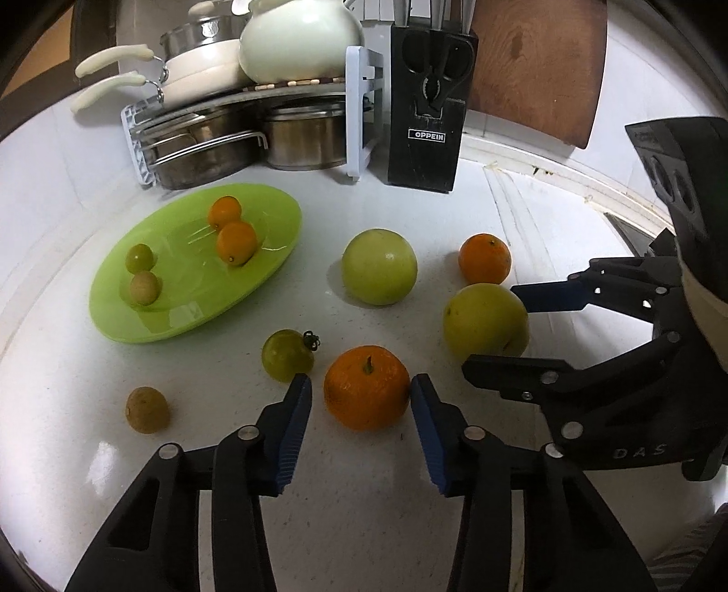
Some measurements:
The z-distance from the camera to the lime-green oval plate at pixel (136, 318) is 16.0 cm.
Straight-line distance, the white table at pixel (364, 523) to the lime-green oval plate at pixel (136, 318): 20.1 cm.
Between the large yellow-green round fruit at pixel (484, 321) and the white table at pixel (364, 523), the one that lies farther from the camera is the large yellow-green round fruit.
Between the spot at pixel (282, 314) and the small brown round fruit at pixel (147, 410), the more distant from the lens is the spot at pixel (282, 314).
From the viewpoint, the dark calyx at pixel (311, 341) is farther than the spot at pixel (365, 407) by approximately 3.3 cm.
